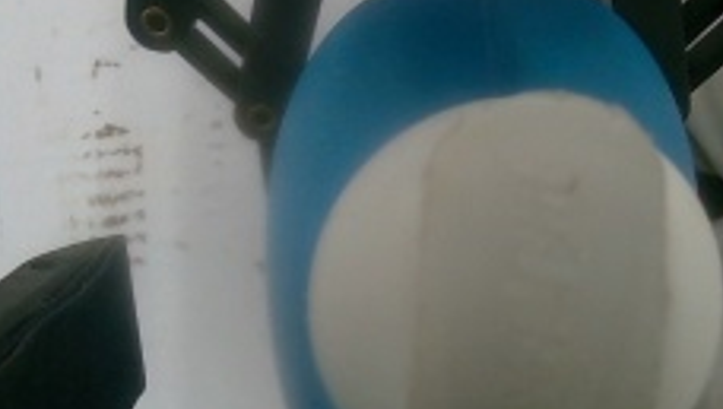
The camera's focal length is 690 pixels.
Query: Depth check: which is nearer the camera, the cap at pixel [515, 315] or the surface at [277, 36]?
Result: The cap at pixel [515, 315].
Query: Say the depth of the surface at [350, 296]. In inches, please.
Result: About 2.0 in.
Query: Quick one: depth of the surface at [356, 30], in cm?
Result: About 7.3 cm.
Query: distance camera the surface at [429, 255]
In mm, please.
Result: About 49 mm.
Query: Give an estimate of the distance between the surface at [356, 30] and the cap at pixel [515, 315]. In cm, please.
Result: About 3.8 cm.
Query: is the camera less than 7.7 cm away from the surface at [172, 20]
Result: No.
